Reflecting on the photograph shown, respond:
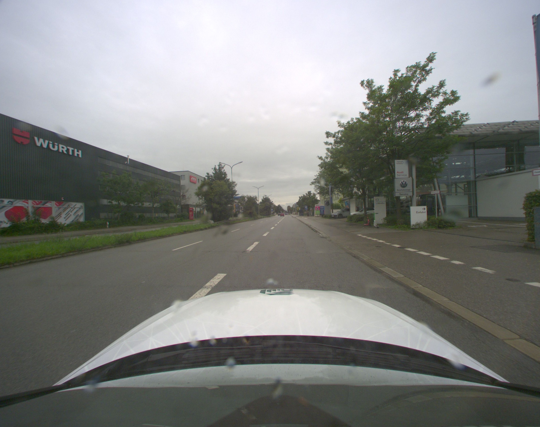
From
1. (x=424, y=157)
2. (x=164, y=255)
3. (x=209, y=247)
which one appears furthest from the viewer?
(x=424, y=157)

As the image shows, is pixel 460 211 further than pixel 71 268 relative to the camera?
Yes

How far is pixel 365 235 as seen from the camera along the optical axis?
12356 millimetres

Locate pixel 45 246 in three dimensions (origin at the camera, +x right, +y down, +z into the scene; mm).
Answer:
(-8290, 1224, 7324)

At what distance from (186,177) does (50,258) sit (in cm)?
6123

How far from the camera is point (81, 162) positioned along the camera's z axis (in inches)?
1157

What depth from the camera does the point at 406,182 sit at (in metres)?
13.5

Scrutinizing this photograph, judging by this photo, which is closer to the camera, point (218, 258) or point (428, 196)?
point (218, 258)

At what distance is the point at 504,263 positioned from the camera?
201 inches

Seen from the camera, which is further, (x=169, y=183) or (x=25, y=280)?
(x=169, y=183)

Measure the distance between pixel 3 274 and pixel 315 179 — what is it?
132 feet

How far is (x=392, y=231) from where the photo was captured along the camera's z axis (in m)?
13.0

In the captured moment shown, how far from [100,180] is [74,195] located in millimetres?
3686

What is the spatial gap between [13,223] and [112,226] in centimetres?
893

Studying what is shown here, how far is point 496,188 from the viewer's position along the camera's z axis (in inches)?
624

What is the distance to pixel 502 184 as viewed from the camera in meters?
15.4

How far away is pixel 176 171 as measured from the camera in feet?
207

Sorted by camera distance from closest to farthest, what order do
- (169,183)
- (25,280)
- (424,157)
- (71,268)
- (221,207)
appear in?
1. (25,280)
2. (71,268)
3. (424,157)
4. (221,207)
5. (169,183)

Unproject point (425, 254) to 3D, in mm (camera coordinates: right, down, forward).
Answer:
(5001, 1370, 6667)

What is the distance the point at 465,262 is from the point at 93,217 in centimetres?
4136

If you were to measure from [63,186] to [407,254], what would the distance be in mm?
38165

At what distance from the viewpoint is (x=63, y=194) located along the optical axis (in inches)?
1052

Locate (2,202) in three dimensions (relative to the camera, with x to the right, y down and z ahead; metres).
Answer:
(-28.26, -1.01, 21.06)
